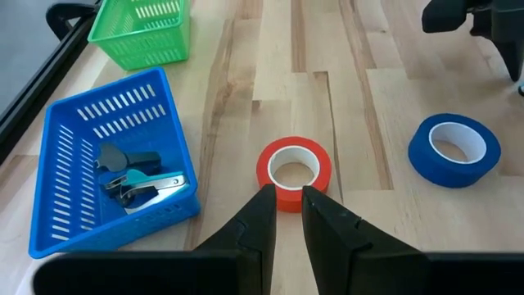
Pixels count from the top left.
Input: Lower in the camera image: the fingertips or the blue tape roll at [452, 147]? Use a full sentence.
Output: The fingertips are lower in the camera image.
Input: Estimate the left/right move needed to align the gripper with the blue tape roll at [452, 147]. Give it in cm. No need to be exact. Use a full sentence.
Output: The lateral move that lines the hand up with the blue tape roll at [452, 147] is 16 centimeters to the right.
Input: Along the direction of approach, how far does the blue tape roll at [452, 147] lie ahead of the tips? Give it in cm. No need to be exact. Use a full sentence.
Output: Counting only the direction the gripper points, the blue tape roll at [452, 147] is ahead of the jaw tips by 13 centimeters.
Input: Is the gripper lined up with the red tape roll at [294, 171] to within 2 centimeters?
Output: nope
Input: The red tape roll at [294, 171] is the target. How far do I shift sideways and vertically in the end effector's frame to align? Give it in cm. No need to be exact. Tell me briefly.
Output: Go 2 centimeters to the right and 5 centimeters down.
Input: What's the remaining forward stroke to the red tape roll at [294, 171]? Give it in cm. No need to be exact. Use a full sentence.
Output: Ignoring sideways offset, the red tape roll at [294, 171] is ahead of the fingertips along the gripper's pointing direction by 13 centimeters.
